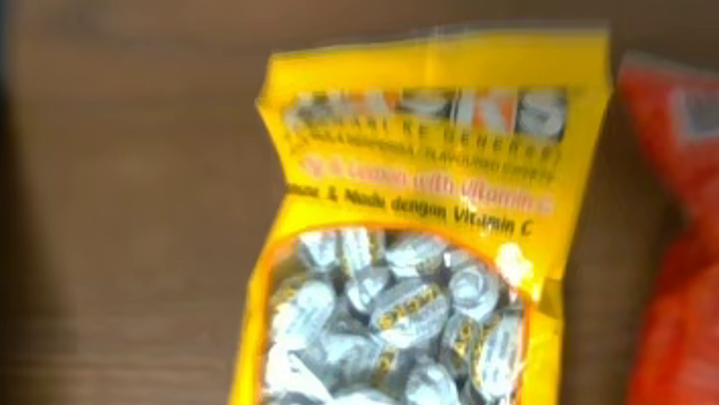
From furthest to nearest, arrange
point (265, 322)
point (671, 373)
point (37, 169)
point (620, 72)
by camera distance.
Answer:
point (37, 169), point (620, 72), point (265, 322), point (671, 373)

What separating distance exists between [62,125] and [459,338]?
17.6 cm

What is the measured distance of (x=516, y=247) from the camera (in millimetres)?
202

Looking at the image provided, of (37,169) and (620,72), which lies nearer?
(620,72)

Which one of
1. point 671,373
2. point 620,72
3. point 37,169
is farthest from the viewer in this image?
point 37,169

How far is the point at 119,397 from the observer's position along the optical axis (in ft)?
0.78

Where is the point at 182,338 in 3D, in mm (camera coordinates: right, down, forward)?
(-65, 50, 238)

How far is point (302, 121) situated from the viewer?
0.735 ft

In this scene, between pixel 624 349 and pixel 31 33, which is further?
pixel 31 33

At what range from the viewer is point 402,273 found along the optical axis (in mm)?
202

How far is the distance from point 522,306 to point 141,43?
176mm

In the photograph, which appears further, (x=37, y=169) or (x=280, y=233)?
(x=37, y=169)

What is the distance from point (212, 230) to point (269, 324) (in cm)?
5.8

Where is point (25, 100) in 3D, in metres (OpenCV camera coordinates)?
(-0.135, -0.041, 0.264)

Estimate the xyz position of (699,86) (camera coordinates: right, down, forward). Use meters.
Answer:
(0.106, -0.036, 0.214)

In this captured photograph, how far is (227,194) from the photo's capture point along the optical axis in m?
0.25

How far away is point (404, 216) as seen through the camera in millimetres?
205

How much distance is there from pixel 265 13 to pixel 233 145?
0.175 feet

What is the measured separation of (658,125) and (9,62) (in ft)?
0.80

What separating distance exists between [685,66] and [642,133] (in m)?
0.04

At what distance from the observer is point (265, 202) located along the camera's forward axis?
244mm

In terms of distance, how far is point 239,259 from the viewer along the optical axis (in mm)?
241

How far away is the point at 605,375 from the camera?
0.22m
